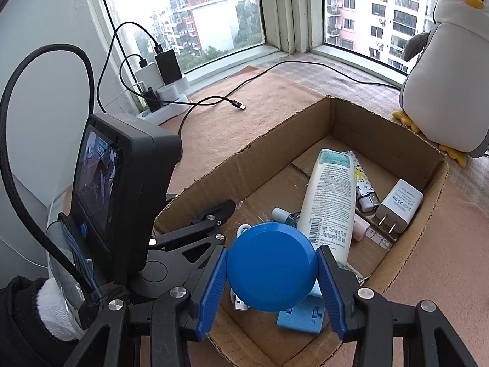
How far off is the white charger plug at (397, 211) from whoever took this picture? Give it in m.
About 0.185 metres from the camera.
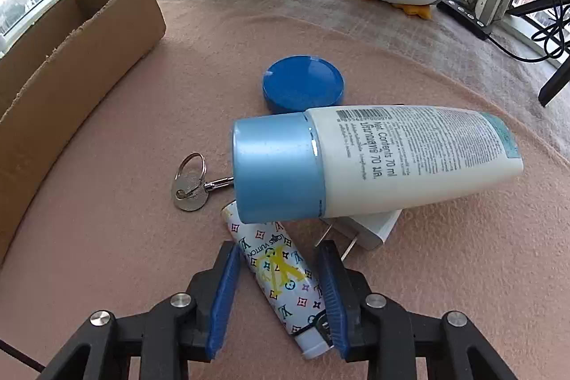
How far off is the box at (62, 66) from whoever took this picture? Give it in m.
About 0.130 metres from the camera.
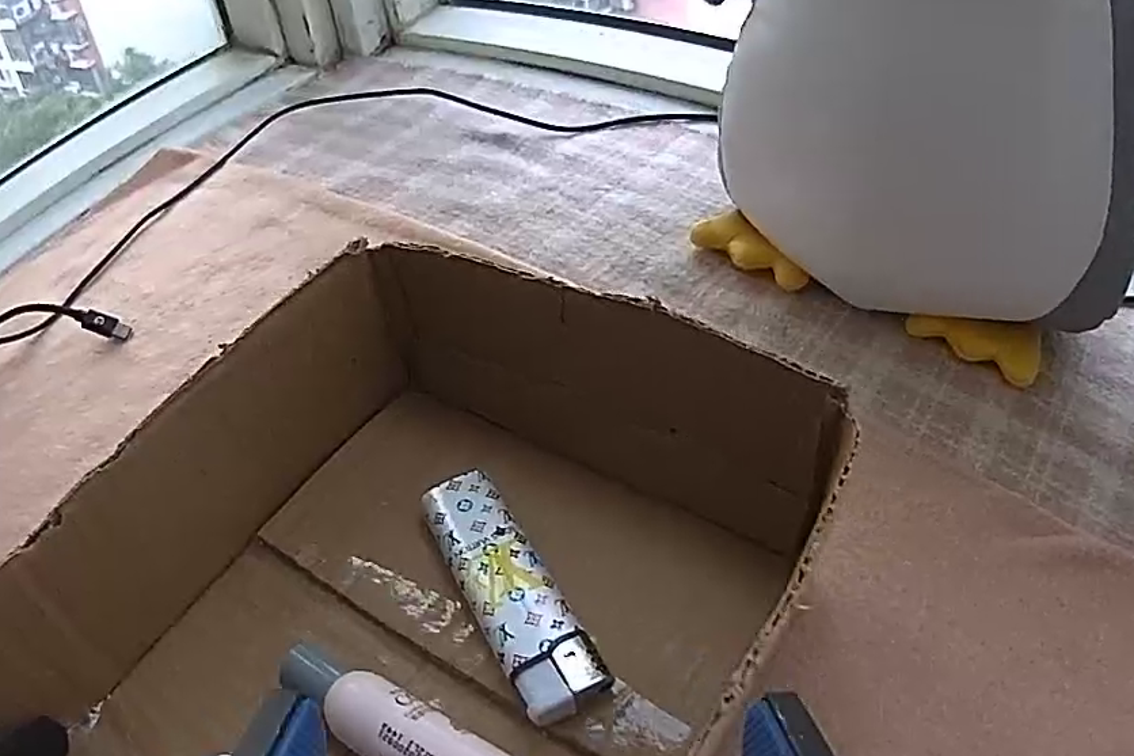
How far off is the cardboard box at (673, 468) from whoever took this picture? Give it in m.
About 0.243 metres from the camera.
